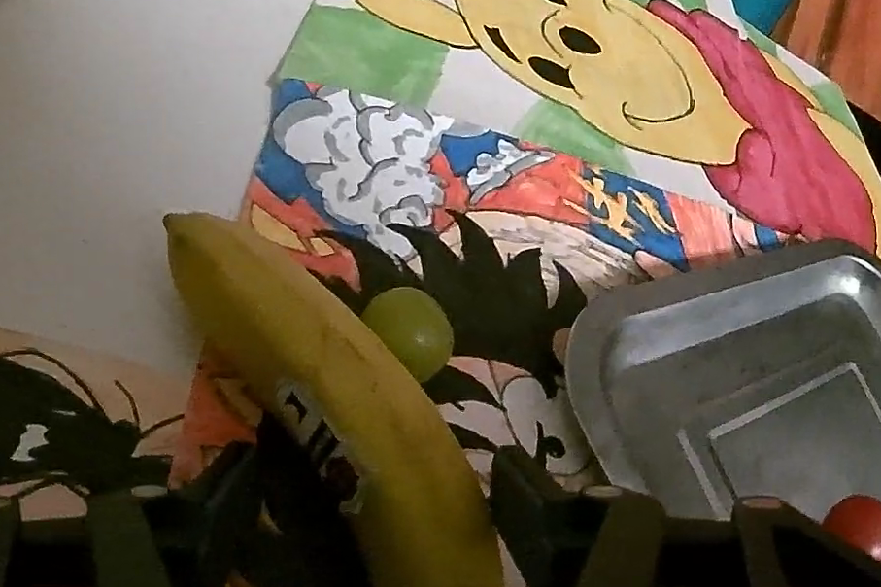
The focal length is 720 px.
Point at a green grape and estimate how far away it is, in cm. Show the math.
Location: (408, 320)
Opposite edges: (383, 292), (446, 363)
Apparent size = √((446 - 383)² + (363 - 292)²) = 95 px
Physical size ≈ 2.5 cm
Depth = focal length × physical size / apparent size = 720 × 2.5 / 95 = 18.9 cm
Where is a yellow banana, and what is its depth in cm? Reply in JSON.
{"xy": [419, 518], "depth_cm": 14.0}
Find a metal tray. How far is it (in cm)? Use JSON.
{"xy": [786, 373], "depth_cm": 24.1}
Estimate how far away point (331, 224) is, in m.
0.223
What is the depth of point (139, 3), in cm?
25.9
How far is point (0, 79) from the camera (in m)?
0.214
